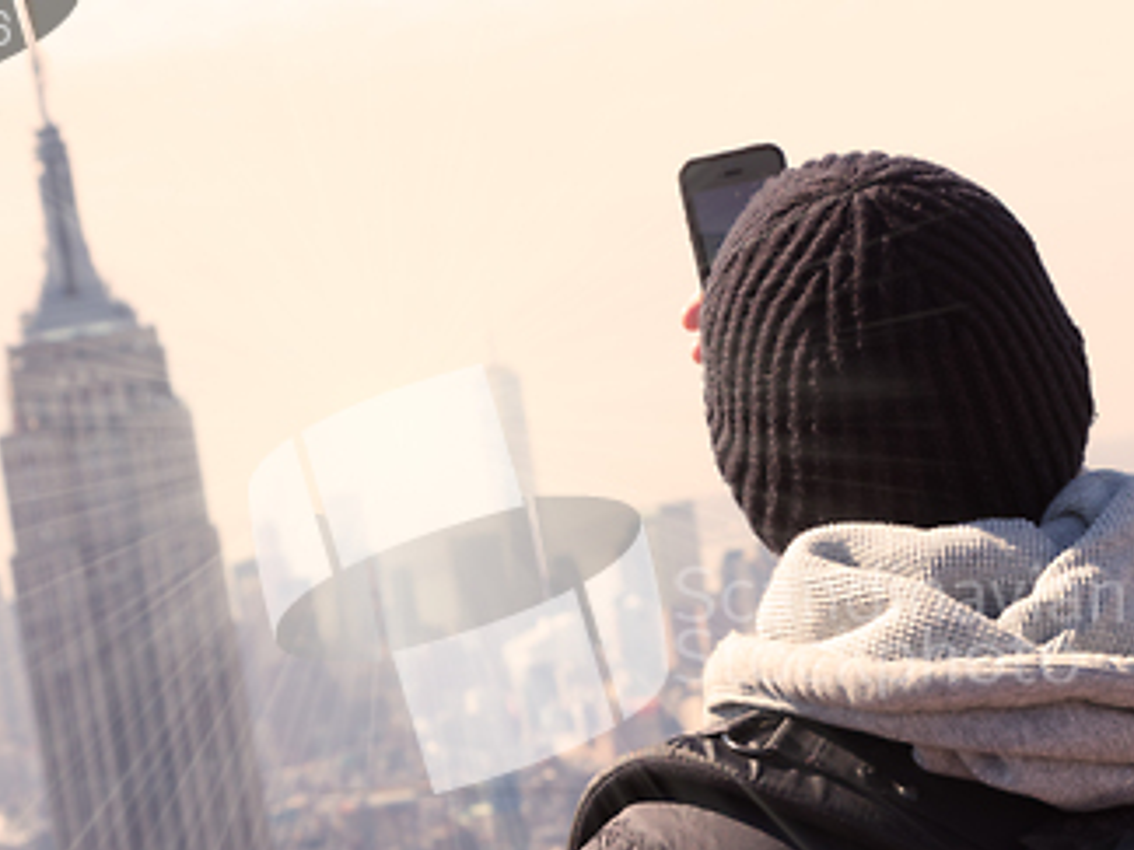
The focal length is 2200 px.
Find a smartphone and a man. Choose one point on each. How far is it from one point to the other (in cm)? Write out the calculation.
Smartphone: pixel (722, 194), depth: about 150.3 cm
Man: pixel (929, 673), depth: about 102.4 cm
Gap across the image: about 31.9 cm
Depth gap = 150.3 - 102.4 = 47.9 cm
Total distance = sqrt(gap across the image^2 + depth gap^2) = sqrt(31.9^2 + 47.9^2) = 57.6 cm
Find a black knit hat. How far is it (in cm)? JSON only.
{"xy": [887, 355], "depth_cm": 110.6}
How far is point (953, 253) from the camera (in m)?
1.108
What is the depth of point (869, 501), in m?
1.133
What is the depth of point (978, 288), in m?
1.111
